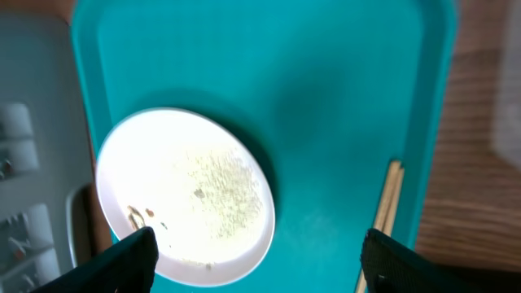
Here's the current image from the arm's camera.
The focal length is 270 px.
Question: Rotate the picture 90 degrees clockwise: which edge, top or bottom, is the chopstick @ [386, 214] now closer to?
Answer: Bottom

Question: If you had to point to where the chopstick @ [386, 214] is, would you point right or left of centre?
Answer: Right

